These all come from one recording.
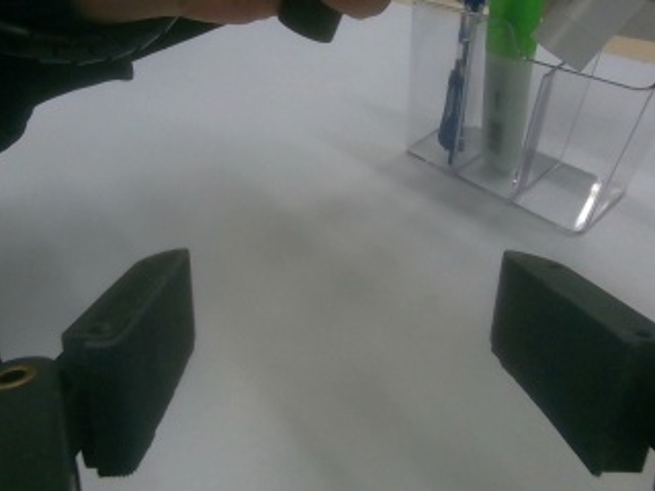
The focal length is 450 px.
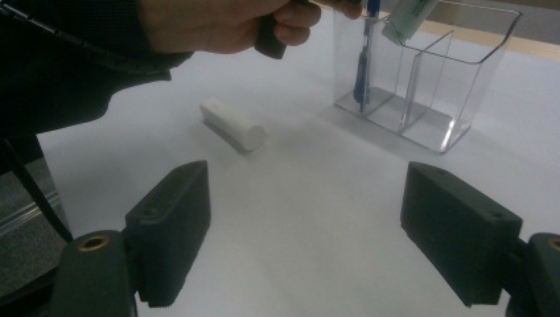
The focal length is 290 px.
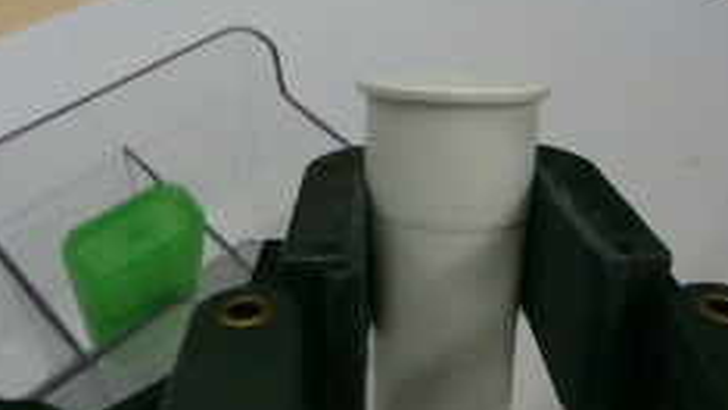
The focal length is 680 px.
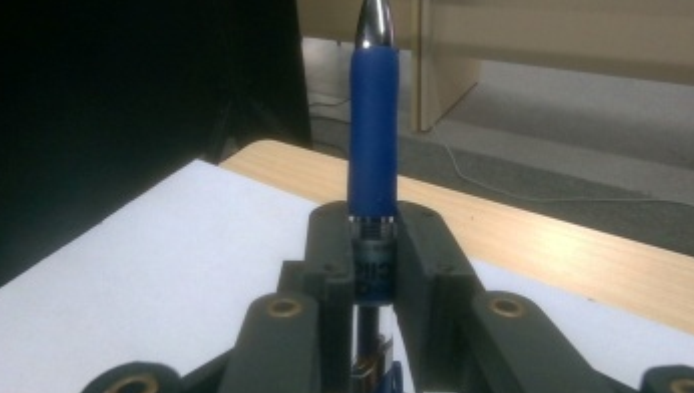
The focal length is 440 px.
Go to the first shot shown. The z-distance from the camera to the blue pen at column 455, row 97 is 25.9 cm.
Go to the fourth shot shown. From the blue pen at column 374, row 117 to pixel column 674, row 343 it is 27.9 cm.
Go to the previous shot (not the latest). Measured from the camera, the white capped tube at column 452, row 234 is 7.5 cm away.
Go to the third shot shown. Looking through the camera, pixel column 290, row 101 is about 19.1 cm away.
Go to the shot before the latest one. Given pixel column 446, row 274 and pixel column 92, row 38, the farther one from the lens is pixel column 92, row 38.
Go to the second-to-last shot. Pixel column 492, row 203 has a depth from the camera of 7.4 cm.
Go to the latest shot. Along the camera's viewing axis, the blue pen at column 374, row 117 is 8.4 cm out.
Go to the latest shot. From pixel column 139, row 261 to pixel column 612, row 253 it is 38.2 cm.
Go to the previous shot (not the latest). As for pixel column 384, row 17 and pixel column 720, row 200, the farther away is pixel column 384, row 17.
